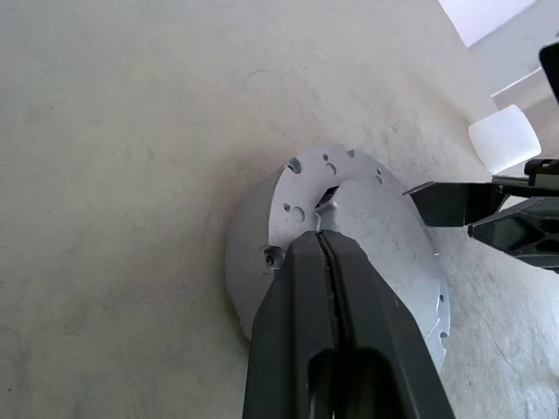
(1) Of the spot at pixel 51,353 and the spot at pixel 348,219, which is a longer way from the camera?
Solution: The spot at pixel 348,219
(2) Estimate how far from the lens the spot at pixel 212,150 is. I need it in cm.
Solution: 14.2 cm
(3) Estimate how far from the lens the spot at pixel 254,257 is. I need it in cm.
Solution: 10.5 cm
